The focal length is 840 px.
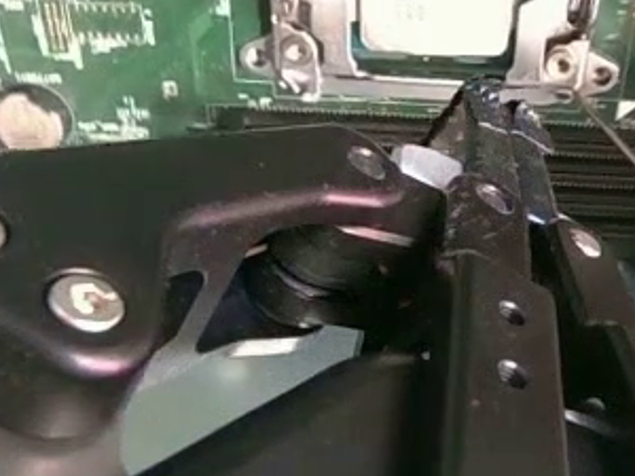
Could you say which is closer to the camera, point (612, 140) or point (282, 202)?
point (282, 202)

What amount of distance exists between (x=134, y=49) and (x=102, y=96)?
1.9cm

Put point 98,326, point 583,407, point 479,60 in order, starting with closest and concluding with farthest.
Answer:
point 98,326
point 583,407
point 479,60

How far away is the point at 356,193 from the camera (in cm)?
10.5

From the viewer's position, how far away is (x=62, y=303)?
7.2 cm

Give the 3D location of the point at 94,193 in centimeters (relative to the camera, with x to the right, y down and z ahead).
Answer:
(-2.1, -0.4, 8.4)

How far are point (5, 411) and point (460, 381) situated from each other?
3.8cm

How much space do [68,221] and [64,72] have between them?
0.175 meters

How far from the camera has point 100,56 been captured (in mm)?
237

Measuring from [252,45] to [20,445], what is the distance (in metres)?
0.171

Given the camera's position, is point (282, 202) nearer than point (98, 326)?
No

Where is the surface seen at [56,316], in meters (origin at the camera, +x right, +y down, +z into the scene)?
(-0.020, 0.006, 0.070)

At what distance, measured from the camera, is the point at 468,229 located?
0.108 m

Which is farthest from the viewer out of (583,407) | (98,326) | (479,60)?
(479,60)

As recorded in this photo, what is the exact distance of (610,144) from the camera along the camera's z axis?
230mm

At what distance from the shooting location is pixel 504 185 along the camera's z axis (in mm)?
124

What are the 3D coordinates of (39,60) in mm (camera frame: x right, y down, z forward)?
(-76, -50, 241)

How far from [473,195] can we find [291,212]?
3.1 cm

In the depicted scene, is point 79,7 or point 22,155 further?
point 79,7

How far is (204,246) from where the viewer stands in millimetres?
91

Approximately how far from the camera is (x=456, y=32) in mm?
210

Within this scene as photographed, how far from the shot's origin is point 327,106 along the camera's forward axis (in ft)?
0.773

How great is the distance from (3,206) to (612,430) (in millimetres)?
64
